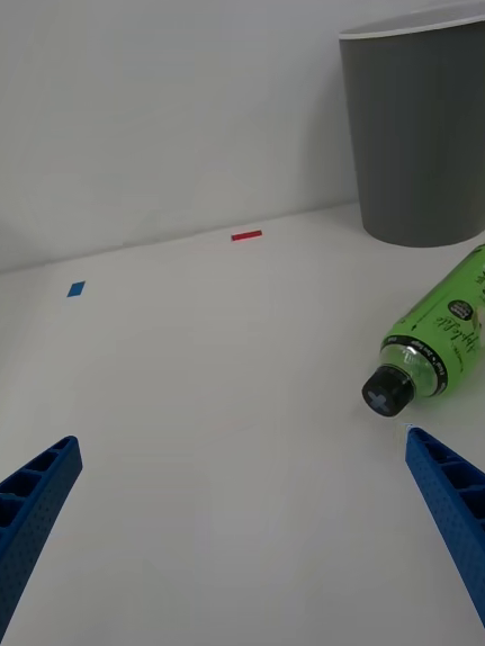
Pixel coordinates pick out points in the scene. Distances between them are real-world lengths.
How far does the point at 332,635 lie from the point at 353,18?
61.7cm

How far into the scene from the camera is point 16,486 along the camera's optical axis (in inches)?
4.75

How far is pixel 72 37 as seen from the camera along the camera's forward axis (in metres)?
0.52

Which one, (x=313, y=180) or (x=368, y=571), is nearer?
(x=368, y=571)

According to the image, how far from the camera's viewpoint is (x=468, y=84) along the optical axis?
40.5cm

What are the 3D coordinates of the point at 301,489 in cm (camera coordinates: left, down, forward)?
(-3.9, 11.2, 29.8)

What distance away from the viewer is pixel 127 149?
0.60m

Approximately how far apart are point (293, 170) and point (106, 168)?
0.26 m

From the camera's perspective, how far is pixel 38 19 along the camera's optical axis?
0.51m

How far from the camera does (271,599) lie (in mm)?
248

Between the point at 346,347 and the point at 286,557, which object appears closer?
the point at 286,557

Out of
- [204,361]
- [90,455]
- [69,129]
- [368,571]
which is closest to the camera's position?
[368,571]

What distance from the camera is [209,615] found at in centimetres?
24.8

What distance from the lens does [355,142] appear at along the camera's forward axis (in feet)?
1.69

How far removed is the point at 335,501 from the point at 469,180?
0.38 metres

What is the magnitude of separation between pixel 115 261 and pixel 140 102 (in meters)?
0.22

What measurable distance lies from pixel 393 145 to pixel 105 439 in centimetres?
40.8

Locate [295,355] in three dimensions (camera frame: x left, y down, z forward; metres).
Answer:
(-0.049, 0.030, 0.410)

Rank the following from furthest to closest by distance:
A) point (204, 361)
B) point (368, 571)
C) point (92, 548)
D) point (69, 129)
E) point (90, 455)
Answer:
1. point (69, 129)
2. point (204, 361)
3. point (90, 455)
4. point (92, 548)
5. point (368, 571)

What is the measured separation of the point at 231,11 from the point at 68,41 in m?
0.20

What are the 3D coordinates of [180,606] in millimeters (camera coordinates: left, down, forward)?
(36, 163, 254)

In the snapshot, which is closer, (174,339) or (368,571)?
(368,571)

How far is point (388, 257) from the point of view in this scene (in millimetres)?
525
